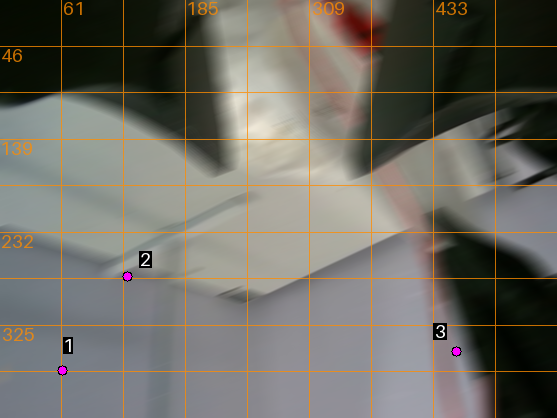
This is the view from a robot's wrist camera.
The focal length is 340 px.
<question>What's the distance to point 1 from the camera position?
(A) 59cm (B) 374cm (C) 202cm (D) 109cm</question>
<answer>A</answer>
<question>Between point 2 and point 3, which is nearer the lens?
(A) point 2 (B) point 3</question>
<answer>B</answer>
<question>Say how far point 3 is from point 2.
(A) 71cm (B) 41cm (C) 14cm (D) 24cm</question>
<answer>A</answer>
